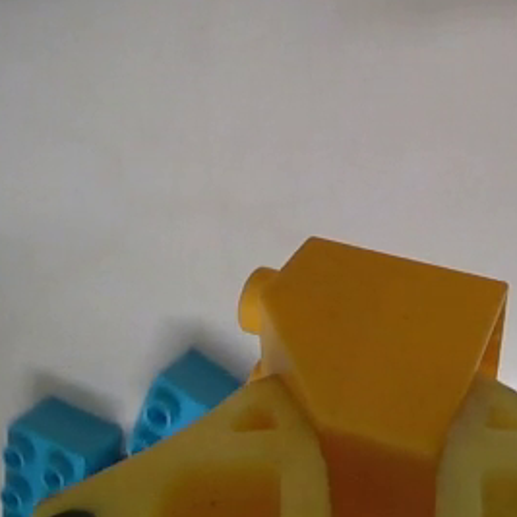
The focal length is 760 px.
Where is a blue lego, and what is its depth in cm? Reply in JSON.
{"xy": [194, 384], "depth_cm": 22.4}
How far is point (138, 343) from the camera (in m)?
0.25
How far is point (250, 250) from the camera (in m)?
0.22
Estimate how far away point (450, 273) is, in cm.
10.6
